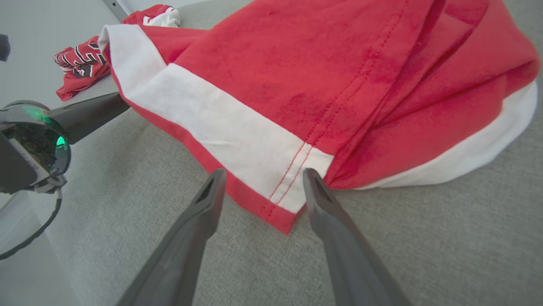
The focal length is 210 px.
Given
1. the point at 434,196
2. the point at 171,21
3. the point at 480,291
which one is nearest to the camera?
the point at 480,291

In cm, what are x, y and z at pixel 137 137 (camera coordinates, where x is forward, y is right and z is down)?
(20.8, -13.4, -1.5)

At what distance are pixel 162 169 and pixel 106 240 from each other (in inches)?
2.72

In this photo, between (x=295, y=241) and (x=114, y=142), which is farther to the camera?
(x=114, y=142)

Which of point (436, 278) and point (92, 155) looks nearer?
point (436, 278)

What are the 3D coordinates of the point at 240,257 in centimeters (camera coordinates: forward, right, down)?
(12.1, -1.7, 6.2)

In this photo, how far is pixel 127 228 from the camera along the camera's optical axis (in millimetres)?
158

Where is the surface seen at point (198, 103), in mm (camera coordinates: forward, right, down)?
(126, -44, -29)

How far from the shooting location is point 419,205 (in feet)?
0.339

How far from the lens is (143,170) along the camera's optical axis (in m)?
0.181

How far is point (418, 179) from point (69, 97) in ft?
1.617

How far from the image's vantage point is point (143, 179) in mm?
176

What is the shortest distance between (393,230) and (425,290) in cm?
2.7

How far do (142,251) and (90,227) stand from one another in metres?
0.070

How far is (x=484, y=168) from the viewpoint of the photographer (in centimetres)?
10.2

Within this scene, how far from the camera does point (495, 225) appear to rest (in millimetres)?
90

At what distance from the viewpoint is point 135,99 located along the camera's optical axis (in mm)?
133

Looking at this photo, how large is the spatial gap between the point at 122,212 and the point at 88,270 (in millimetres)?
48

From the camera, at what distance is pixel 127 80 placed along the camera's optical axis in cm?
13.8

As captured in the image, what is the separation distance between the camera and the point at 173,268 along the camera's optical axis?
0.061 meters

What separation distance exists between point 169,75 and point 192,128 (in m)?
0.038

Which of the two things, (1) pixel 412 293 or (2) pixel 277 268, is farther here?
(2) pixel 277 268

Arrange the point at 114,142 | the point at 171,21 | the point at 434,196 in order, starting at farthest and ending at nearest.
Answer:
the point at 171,21 → the point at 114,142 → the point at 434,196
